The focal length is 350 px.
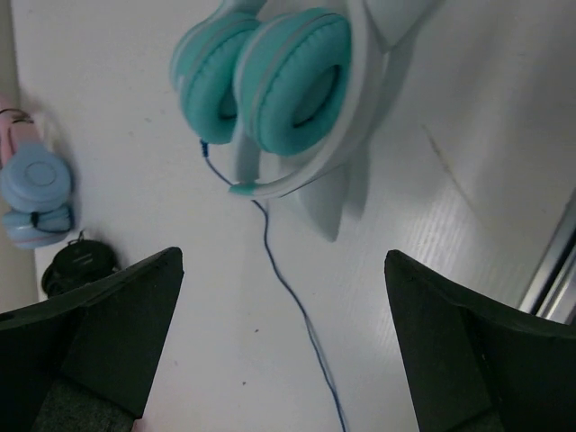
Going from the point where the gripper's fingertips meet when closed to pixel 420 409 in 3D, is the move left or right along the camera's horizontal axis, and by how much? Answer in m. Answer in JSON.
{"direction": "right", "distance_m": 0.045}

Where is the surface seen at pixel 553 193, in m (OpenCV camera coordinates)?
(0.142, -0.011, 0.193)

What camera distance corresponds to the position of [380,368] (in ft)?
0.907

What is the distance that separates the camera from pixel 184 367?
43.3cm

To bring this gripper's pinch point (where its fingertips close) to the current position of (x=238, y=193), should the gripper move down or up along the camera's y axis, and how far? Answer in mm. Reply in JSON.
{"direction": "up", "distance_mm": 33}

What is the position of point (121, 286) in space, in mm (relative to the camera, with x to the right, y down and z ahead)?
(-50, 21, 101)

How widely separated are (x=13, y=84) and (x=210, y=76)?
0.524 meters

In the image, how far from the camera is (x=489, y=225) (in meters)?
0.214

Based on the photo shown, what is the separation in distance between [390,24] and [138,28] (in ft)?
0.906

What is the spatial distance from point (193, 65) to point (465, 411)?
0.225 metres

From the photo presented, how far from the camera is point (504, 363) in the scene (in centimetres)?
6.5

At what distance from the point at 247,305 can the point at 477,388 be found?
0.954 feet

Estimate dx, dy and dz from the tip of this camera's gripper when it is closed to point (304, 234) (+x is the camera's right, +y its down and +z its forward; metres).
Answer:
(0.013, -0.002, 0.142)

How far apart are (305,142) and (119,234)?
0.334 metres

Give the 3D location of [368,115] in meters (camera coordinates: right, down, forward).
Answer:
(0.045, -0.060, 0.218)

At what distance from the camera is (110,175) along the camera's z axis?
44.1cm

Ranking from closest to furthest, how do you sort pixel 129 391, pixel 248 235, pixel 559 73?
pixel 129 391 < pixel 559 73 < pixel 248 235

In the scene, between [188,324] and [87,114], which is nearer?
[188,324]

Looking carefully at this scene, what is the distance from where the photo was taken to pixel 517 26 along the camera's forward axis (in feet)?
0.613

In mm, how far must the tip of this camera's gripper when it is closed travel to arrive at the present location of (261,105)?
98

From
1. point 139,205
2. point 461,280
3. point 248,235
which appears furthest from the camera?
point 139,205

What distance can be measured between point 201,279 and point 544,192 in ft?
1.029

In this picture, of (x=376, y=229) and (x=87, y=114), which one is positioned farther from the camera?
(x=87, y=114)

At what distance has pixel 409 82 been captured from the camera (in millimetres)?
223

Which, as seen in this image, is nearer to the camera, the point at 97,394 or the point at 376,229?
the point at 97,394

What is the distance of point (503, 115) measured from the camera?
0.651 ft

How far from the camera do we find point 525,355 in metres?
0.059
